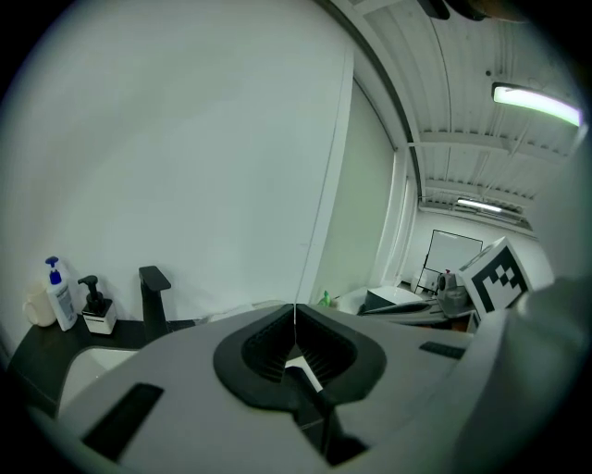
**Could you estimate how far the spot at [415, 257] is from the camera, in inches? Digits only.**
127.9

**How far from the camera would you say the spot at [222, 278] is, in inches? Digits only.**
14.1

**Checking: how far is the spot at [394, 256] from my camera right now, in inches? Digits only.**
86.5

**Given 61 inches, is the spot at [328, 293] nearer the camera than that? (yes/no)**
yes

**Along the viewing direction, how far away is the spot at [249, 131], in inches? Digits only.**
12.3

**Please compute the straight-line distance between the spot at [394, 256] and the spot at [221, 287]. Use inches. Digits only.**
107.0

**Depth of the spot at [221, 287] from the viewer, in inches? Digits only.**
14.2

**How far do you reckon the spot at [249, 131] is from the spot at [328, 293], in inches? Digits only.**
44.4

